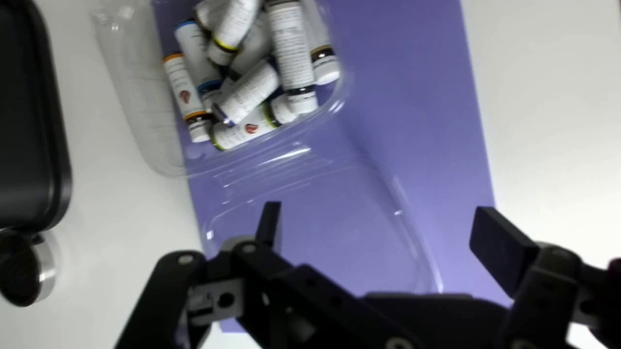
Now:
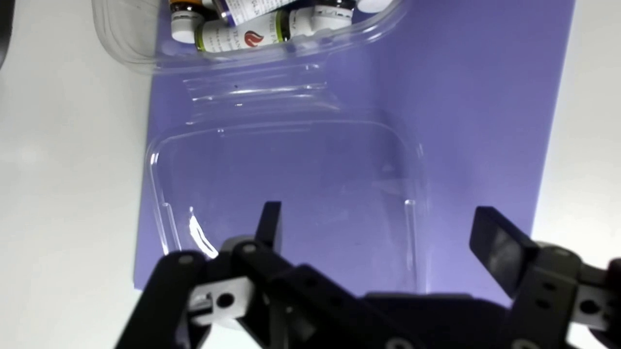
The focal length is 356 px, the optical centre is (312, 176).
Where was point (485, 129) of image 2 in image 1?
[435, 147]
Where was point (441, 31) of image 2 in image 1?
[382, 88]
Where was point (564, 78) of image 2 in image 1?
[477, 96]
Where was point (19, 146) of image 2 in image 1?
[105, 255]
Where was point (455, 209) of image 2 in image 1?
[434, 209]
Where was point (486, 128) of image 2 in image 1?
[436, 146]
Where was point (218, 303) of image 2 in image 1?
on the gripper
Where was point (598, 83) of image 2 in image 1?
[501, 93]
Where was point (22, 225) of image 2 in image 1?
[124, 314]
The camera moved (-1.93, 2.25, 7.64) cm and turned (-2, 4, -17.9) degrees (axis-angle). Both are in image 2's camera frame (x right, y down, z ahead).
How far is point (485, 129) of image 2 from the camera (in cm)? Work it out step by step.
Same point in image 1: (435, 147)
Lens distortion: small
Corrected for the turn = (435, 147) rotated by (2, -4, 17.9) degrees = (413, 170)
Shift in x = 413 - 485 = -72 px
Pixels from centre = 413 - 312 = 101 px
Depth = (focal length * move right - pixels from centre * move ahead) / shift = (356 * (-1.93) - 101 * 7.64) / (-72) = (-687.08 - 771.64) / (-72) = -1458.72 / (-72) = 20.3 cm
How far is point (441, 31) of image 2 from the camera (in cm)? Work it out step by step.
Same point in image 1: (382, 88)
Lens distortion: small
Corrected for the turn = (382, 88) rotated by (2, -4, 17.9) degrees = (383, 98)
Shift in y = 98 - 31 = 67 px
Pixels from centre = 98 - 176 = -78 px
Depth = (focal length * move down - pixels from centre * move ahead) / shift = (356 * 2.25 - (-78) * 7.64) / 67 = (801 - (-595.92)) / 67 = 1396.92 / 67 = 20.8 cm
